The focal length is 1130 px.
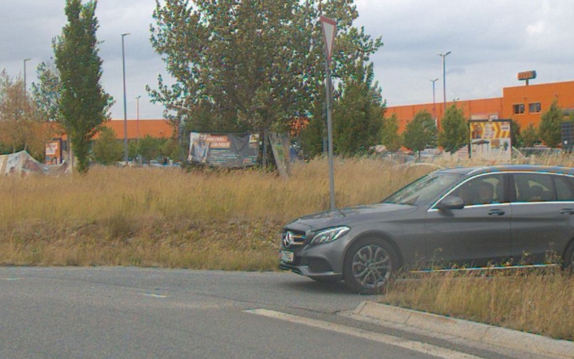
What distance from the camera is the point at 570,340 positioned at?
28.6ft

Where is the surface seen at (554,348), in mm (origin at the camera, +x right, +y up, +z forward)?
(2033, -1224, 8711)

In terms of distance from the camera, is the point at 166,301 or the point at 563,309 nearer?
the point at 563,309

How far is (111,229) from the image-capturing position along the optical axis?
68.2ft

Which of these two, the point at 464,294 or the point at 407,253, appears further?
the point at 407,253

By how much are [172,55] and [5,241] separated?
1378cm

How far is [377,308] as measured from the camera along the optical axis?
35.8ft

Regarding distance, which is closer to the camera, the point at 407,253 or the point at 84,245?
the point at 407,253

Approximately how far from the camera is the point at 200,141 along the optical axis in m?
34.6

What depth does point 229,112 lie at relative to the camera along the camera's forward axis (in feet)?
114

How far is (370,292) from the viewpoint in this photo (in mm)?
13113

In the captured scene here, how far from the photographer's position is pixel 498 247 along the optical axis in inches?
535

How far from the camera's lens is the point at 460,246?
44.1 feet

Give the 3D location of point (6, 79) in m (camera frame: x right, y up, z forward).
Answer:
(-16.70, 5.68, 67.16)

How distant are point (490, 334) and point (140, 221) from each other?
40.9ft

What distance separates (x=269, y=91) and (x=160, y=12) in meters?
4.75

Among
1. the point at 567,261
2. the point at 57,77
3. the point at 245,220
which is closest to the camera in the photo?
the point at 567,261

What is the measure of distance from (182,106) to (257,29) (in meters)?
3.31

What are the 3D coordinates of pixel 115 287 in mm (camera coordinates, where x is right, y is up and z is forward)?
(-2052, -1220, 13554)

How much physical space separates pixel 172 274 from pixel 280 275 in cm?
150

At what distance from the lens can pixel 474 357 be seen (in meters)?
8.58

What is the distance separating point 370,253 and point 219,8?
66.4ft

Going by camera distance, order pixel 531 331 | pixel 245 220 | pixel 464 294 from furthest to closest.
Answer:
1. pixel 245 220
2. pixel 464 294
3. pixel 531 331
